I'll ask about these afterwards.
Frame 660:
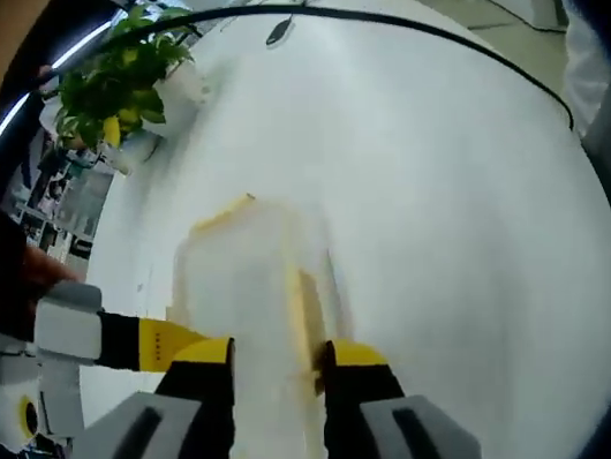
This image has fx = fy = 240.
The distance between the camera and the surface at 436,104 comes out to 0.187 m.
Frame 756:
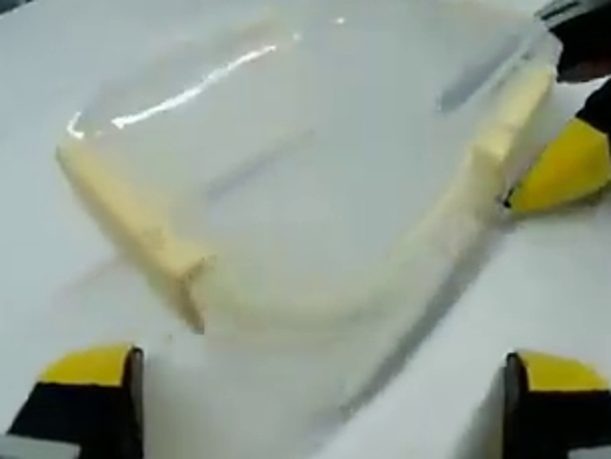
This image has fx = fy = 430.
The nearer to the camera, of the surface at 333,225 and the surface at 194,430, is the surface at 194,430.
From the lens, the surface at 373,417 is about 0.119 m away.
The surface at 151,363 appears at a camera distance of 0.135 m.
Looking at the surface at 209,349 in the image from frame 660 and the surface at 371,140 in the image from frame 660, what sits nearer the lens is the surface at 209,349 in the image from frame 660.
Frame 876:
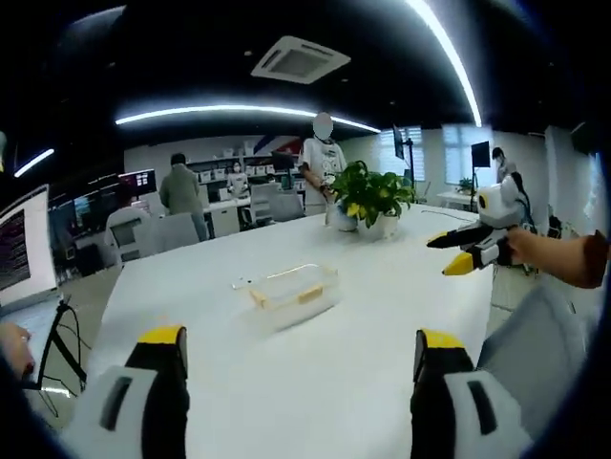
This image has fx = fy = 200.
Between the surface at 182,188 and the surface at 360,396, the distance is 2.577 m.
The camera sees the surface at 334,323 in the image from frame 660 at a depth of 0.171 m.
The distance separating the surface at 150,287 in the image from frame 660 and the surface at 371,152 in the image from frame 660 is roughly 0.360 m.
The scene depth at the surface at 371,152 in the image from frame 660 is 0.207 m.
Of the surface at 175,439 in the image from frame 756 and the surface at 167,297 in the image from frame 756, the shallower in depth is the surface at 175,439 in the image from frame 756.
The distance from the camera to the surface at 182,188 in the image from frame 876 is 2.102 m.
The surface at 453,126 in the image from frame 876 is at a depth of 3.615 m.
